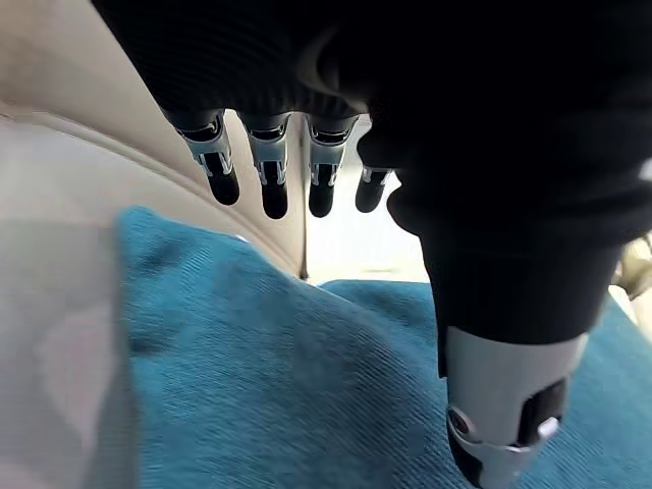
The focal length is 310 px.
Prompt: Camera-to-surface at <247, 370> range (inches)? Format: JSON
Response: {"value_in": 4.6}

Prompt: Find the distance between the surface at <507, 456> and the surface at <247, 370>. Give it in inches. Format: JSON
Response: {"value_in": 3.4}

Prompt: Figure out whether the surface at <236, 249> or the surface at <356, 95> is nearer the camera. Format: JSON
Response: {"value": "surface at <356, 95>"}

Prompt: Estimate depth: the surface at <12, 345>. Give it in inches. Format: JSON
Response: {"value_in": 4.1}

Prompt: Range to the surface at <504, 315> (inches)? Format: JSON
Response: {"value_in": 2.5}

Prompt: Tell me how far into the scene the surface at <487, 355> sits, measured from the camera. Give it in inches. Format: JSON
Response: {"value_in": 2.7}

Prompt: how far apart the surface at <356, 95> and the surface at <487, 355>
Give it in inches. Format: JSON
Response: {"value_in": 2.5}

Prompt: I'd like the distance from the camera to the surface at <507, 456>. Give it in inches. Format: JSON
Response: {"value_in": 3.1}

